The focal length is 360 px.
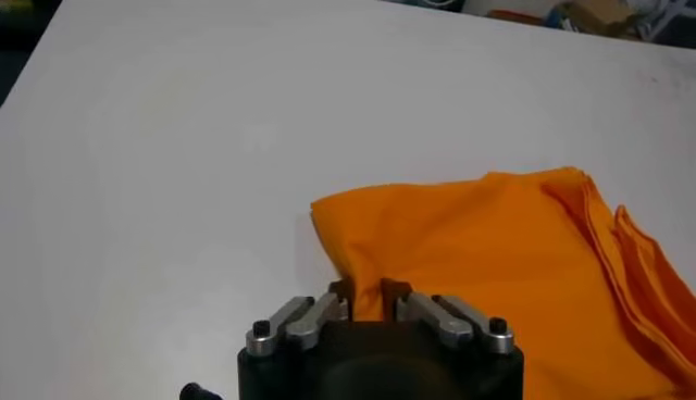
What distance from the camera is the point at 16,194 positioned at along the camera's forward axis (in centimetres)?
21.8

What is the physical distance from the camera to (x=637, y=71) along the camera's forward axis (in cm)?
62.4

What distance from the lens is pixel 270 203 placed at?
0.258m

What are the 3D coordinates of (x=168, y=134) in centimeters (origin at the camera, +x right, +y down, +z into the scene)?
(-14.3, -5.4, 27.7)

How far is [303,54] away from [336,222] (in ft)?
0.754

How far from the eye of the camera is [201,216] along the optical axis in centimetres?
23.8

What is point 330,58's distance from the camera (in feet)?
1.334

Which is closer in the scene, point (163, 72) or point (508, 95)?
point (163, 72)

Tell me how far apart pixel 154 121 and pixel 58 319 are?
161 mm

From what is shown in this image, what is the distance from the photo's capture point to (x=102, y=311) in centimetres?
18.8

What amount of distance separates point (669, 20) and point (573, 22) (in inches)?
20.91

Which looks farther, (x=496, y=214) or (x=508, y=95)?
(x=508, y=95)

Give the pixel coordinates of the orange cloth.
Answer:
(511,261)

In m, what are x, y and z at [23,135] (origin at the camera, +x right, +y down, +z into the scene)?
(-0.228, -0.047, 0.246)

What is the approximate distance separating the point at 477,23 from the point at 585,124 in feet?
0.842

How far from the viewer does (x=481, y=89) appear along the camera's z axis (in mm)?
443

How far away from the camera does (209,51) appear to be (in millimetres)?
360
